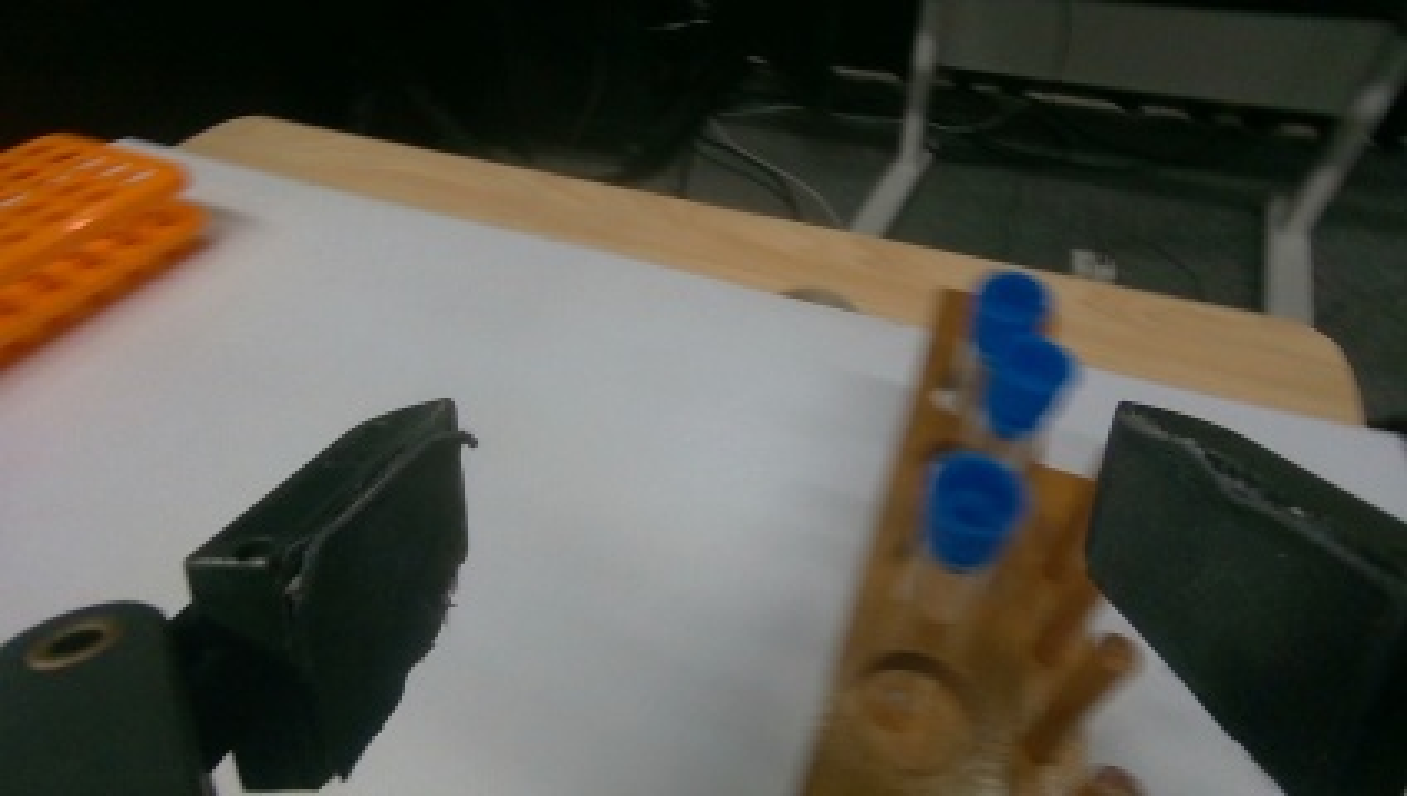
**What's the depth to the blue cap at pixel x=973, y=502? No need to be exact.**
~13 centimeters.

